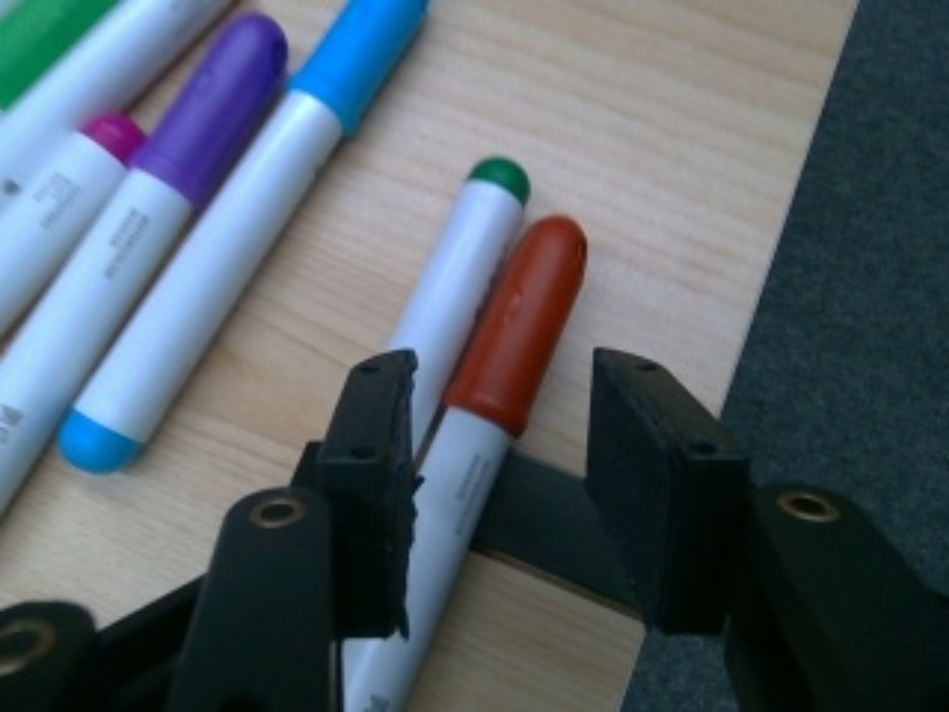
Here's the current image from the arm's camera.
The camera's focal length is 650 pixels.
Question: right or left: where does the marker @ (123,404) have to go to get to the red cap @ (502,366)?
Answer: right

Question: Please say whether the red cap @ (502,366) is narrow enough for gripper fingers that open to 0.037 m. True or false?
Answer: true

